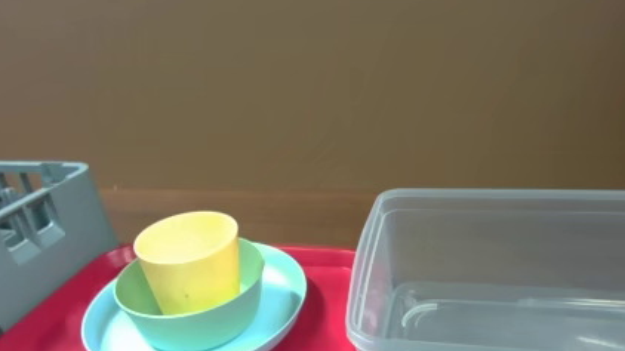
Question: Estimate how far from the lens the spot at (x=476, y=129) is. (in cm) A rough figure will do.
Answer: ~57 centimetres

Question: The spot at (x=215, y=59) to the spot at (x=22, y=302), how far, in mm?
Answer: ~348 millimetres

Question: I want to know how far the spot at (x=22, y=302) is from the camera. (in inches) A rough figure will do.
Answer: ~17 inches

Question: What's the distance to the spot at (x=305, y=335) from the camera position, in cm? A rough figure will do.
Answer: ~38 centimetres

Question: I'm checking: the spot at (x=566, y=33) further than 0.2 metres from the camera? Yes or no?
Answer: yes

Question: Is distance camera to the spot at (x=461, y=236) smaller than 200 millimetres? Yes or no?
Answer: no

